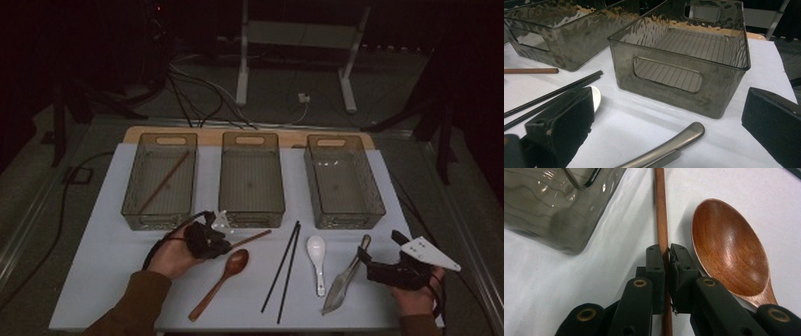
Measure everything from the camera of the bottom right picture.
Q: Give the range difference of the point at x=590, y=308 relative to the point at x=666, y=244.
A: About -1.4 inches
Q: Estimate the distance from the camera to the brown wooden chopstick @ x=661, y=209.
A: About 4.6 inches
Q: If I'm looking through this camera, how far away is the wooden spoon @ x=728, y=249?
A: About 4.1 inches
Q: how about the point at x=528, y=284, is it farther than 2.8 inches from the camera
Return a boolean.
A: True
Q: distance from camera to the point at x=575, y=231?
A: About 3.7 inches
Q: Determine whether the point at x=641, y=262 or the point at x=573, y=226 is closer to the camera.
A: The point at x=573, y=226
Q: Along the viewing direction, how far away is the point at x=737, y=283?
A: About 3.9 inches
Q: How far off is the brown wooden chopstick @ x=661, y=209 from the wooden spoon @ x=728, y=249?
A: About 2.1 inches
